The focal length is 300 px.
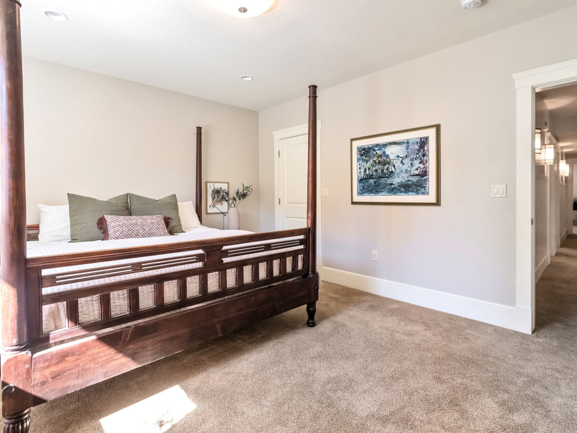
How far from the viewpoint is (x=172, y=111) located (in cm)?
397

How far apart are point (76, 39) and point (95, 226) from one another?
1630 millimetres

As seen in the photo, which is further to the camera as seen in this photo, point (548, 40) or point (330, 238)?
point (330, 238)

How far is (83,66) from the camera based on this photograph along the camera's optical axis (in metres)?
3.24

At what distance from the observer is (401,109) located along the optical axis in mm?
3163

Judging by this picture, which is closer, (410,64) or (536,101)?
(410,64)

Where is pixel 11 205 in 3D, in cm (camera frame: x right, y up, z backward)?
(-112, 4, -126)

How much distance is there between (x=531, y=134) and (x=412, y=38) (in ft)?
4.16

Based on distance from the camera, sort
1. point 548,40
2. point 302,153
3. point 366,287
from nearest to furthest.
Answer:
point 548,40 → point 366,287 → point 302,153

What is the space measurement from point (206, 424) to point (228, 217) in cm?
311

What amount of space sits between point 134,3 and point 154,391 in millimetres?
2559

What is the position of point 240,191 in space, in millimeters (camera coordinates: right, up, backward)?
(-738, 382, -4733)

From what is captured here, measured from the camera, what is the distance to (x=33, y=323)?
136 centimetres

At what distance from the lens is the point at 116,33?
8.48 ft

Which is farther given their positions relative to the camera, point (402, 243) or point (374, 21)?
point (402, 243)

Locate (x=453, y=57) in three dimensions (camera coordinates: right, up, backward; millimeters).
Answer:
(1536, 1473, -2767)

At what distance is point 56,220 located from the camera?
116 inches

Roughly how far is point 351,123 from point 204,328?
2.81 meters

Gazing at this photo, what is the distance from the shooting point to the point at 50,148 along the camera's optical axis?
3.14m

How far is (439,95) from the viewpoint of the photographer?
2.88 m

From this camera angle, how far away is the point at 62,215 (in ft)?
9.77

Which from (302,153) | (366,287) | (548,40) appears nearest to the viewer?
(548,40)

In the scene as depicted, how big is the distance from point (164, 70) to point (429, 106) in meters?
2.77
